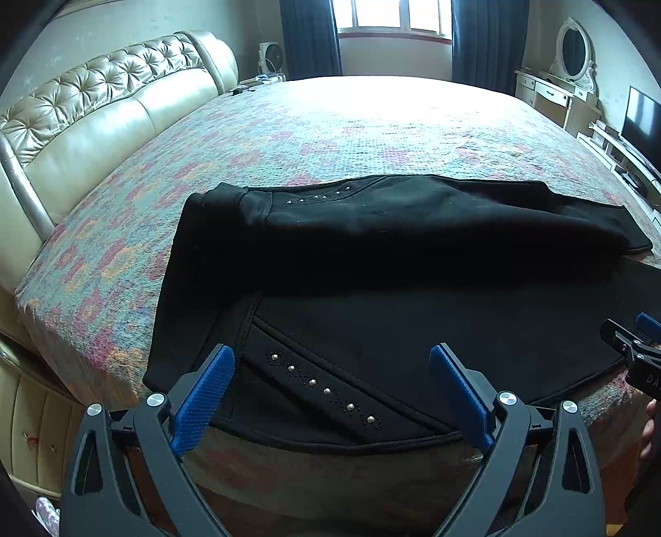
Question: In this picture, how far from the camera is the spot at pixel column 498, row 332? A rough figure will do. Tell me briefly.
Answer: Roughly 176 millimetres.

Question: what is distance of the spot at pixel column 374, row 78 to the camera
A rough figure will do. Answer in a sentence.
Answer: I'd say 1083 millimetres.

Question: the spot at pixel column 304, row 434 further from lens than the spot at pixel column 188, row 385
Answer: Yes

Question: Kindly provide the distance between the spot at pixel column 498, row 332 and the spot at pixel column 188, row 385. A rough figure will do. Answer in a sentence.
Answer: It's about 217 millimetres.

